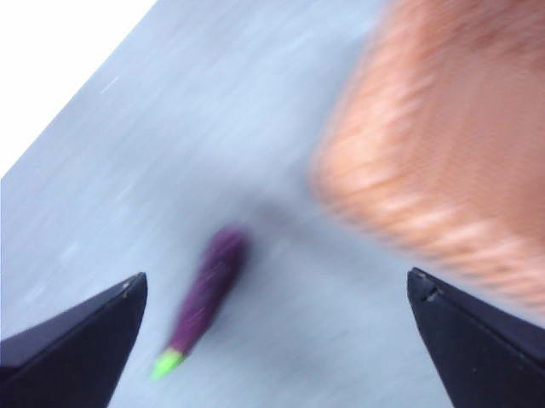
Give me the width of the eggplant, please. Roughly is fine. Tell me briefly.
The true width of the eggplant is 4cm.
Report the longest visible dimension of the eggplant. Roughly is fine. Tell me briefly.
The longest side of the eggplant is approximately 16cm.
Quick one: depth of the eggplant? Roughly is fine. Tell me briefly.
Measured from the camera, the eggplant is 39cm away.
